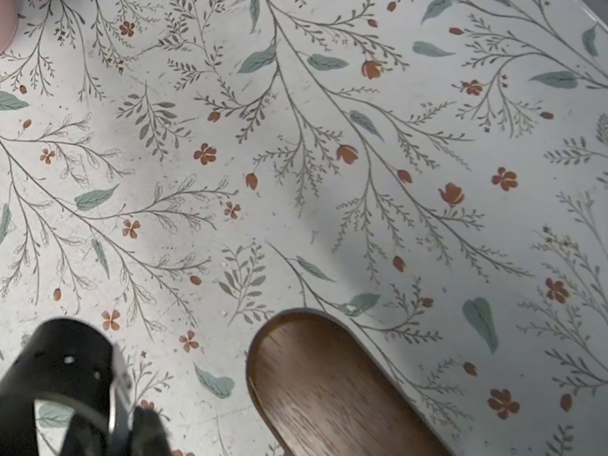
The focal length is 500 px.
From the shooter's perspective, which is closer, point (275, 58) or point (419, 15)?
point (275, 58)

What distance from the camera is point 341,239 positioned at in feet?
1.28

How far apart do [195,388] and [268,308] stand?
0.07 meters

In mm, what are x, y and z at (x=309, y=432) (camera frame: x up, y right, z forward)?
(-69, -1, 206)

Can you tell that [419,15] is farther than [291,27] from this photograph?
Yes

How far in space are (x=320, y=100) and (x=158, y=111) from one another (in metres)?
0.13

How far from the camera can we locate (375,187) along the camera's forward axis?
0.41 meters

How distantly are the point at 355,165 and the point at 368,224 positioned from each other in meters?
0.04

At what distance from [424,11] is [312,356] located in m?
0.34

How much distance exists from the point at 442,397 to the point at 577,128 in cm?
21.6

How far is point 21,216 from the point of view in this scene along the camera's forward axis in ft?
1.08

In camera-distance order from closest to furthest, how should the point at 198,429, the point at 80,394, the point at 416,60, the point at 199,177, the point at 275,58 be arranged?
the point at 80,394 < the point at 198,429 < the point at 199,177 < the point at 275,58 < the point at 416,60

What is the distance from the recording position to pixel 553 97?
45.9 cm

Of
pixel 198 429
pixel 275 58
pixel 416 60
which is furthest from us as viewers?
pixel 416 60

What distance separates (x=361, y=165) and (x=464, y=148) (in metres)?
0.08

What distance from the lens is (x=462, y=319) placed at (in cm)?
39.5

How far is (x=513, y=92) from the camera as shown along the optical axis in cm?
45.4

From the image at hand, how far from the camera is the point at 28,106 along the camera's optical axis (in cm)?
35.1

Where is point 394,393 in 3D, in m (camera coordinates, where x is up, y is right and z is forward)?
(-0.054, 0.028, 0.209)

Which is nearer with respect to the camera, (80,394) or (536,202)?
(80,394)

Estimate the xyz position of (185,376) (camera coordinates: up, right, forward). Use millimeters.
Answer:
(-92, -78, 338)

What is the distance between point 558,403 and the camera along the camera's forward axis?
397 mm

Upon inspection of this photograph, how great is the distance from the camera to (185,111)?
1.260ft
